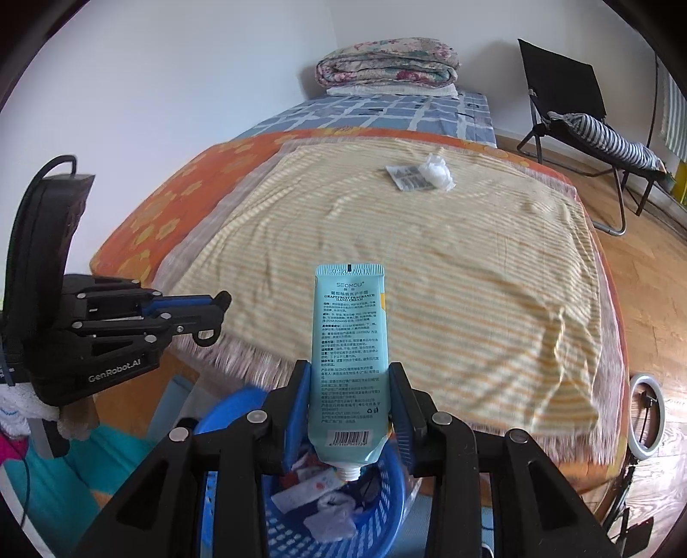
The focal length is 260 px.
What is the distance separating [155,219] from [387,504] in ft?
2.37

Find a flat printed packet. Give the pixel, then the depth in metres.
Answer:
(408, 176), 0.381 metres

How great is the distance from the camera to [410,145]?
0.45 m

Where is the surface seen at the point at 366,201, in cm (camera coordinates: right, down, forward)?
(2.9, -13.8, 35.6)

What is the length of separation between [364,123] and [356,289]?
788 millimetres

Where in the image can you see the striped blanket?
(430, 266)

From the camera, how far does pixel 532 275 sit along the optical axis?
0.832 ft

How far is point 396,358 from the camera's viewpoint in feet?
0.73

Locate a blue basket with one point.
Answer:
(378,528)

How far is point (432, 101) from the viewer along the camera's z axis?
2.886ft

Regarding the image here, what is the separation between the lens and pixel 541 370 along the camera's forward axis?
191 millimetres

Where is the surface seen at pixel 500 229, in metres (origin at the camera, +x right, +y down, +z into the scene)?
(0.205, -0.091, 0.298)

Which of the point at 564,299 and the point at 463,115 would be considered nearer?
the point at 564,299

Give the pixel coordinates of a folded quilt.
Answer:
[387, 65]

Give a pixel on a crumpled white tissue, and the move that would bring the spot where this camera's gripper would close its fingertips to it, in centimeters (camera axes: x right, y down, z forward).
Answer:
[438,172], offset (13.5, -22.1, 20.8)

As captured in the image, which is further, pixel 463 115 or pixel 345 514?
pixel 463 115

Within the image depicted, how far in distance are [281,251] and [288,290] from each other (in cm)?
6.5

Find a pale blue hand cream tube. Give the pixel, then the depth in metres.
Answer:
(347, 361), 0.115 metres

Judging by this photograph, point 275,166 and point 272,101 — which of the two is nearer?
point 275,166

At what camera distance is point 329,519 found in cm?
31.6

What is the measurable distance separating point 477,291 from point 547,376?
115 mm

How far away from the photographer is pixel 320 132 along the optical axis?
623mm

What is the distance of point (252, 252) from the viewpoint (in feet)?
1.07
